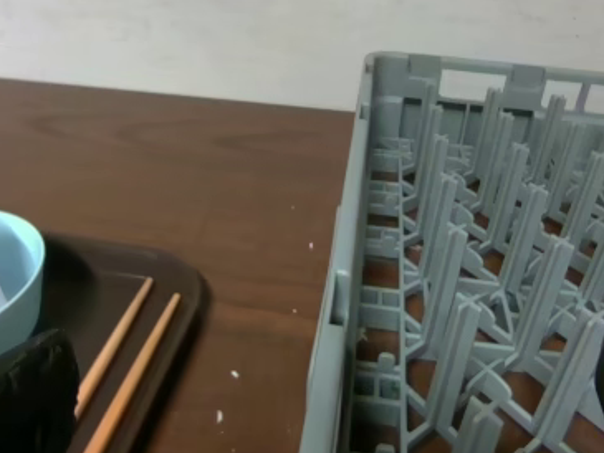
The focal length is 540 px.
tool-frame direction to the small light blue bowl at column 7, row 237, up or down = down
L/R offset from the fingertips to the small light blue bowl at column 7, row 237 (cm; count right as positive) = -18.9
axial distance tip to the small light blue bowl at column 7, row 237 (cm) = 20.0
